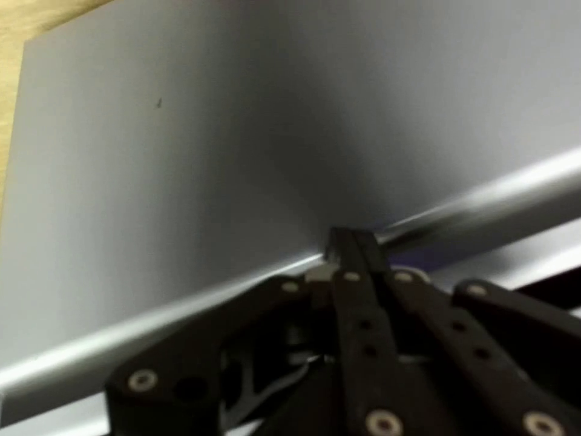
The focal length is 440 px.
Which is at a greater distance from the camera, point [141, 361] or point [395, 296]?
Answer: Point [395, 296].
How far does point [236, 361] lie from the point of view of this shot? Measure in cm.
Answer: About 10.2 cm.
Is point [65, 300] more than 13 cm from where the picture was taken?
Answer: Yes.
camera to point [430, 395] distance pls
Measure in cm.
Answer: About 8.7 cm.
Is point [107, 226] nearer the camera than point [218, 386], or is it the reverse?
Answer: Point [218, 386].
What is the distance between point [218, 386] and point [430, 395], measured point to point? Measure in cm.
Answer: About 4.1 cm.
